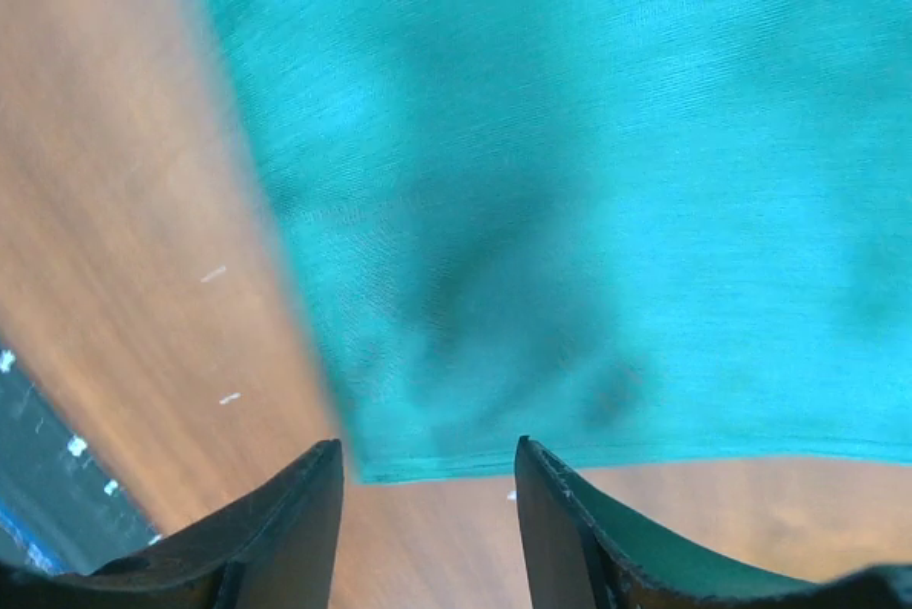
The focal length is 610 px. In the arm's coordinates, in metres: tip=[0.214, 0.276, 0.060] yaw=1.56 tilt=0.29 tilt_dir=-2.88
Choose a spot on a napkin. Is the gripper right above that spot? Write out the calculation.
Napkin: at (590, 201)
Where the gripper would land: (442, 345)
Offset right in the picture: about 0.039 m
Offset up in the picture: about 0.047 m
Picture right, in the arm's axes = (cos(yaw), sin(yaw)) = (cos(1.56), sin(1.56)) = (0.011, 1.000)
Picture up, in the arm's axes = (-sin(yaw), cos(yaw)) = (-1.000, 0.011)
Move = offset right * picture right + offset up * picture up = 0.039 * (0.011, 1.000) + 0.047 * (-1.000, 0.011) = (-0.047, 0.040) m
Target = tip + move = (0.214, 0.276) + (-0.047, 0.040) = (0.167, 0.316) m
Length of the move = sqrt((-0.047)^2 + 0.040^2) = 0.062 m
Lined up (within 0.02 m)? 0.062 >= 0.02, so no
